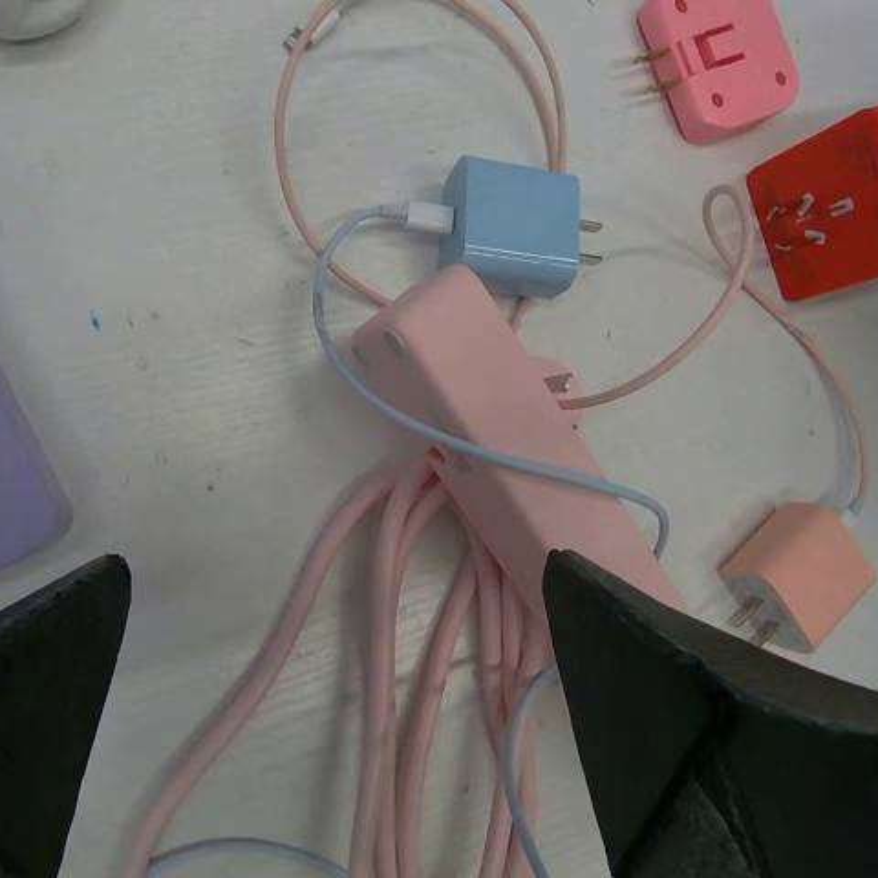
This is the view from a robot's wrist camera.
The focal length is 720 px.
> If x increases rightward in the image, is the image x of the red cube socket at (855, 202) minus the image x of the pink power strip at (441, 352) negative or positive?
positive
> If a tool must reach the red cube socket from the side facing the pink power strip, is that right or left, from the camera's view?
left
